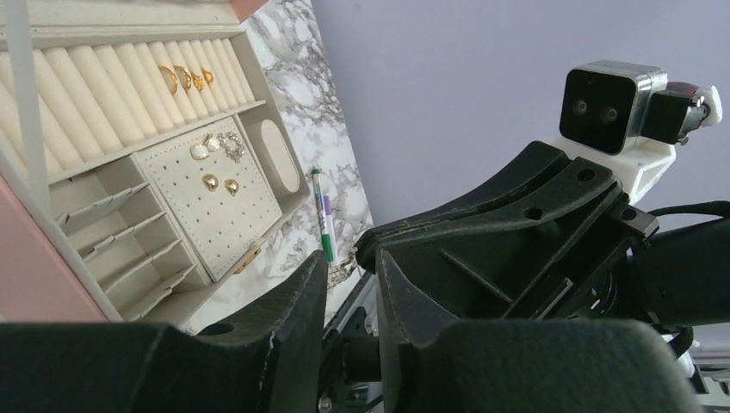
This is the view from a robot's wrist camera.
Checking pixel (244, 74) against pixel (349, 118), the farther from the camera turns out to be pixel (349, 118).
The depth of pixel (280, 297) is 3.8 in.
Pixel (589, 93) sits 7.8 in from the camera.
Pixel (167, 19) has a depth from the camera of 10.0 in.
